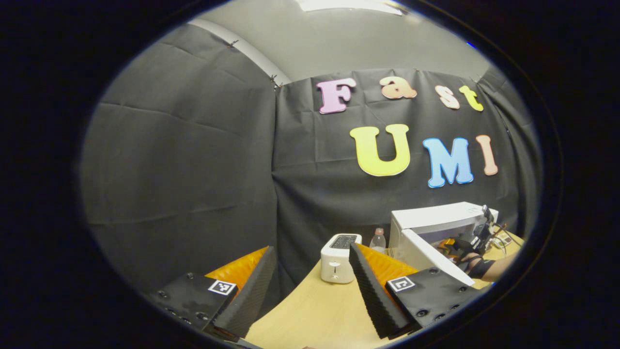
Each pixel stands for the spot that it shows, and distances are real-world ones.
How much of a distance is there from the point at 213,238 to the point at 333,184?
2.311 ft

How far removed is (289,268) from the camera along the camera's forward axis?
38.57 inches

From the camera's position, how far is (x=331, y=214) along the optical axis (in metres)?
0.869

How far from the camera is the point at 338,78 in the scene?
101.0 centimetres

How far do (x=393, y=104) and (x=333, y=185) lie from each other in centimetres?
74.8

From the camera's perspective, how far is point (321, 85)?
1.052m

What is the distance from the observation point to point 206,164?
58.0 centimetres

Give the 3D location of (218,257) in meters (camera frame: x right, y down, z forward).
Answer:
(-0.411, 0.411, 0.528)

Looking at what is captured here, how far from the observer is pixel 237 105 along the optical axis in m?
0.763

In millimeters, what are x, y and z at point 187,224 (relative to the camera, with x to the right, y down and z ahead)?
(-482, 213, 448)

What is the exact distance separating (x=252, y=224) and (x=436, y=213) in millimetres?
906

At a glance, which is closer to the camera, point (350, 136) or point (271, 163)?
point (350, 136)

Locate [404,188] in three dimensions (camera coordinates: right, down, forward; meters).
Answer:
(0.536, 0.069, 0.756)

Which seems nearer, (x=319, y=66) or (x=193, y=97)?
(x=193, y=97)

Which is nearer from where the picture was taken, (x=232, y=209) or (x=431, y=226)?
(x=431, y=226)

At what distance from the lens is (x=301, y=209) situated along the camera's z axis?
0.942 m

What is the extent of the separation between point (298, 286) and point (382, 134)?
995mm

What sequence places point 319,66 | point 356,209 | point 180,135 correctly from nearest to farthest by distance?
point 180,135 < point 356,209 < point 319,66

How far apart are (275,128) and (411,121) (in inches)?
37.48

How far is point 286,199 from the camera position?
966mm

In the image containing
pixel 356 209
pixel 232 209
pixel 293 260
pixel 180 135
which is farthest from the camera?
pixel 293 260

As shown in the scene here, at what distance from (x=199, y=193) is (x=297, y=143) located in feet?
2.244

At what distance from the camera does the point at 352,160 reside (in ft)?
2.817
